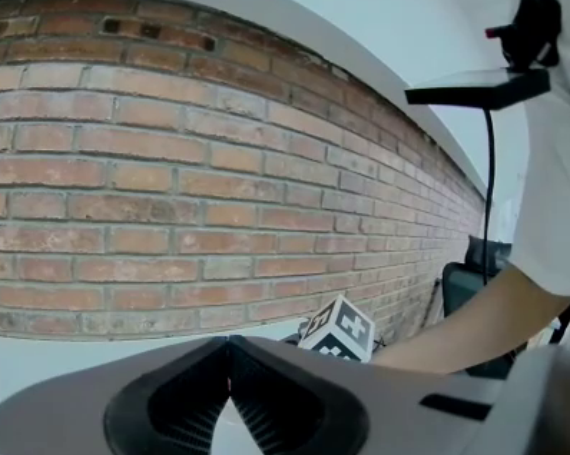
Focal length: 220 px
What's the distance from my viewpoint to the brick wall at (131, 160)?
around 301 millimetres
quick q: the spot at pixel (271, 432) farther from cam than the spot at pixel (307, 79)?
no
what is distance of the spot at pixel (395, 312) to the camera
around 992 millimetres
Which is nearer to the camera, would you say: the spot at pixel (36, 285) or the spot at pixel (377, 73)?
the spot at pixel (36, 285)
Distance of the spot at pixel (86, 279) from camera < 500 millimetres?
yes
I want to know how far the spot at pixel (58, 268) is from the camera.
around 242 millimetres
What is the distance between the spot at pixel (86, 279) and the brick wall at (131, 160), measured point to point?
around 235 millimetres
